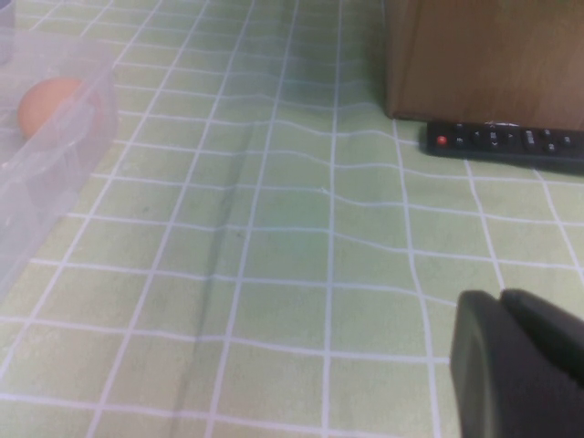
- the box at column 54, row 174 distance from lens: 13 in.
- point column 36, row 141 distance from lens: 12 in.
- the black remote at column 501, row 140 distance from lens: 16 in.
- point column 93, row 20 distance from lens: 22 in.
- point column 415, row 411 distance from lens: 10 in.
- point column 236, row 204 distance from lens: 14 in.
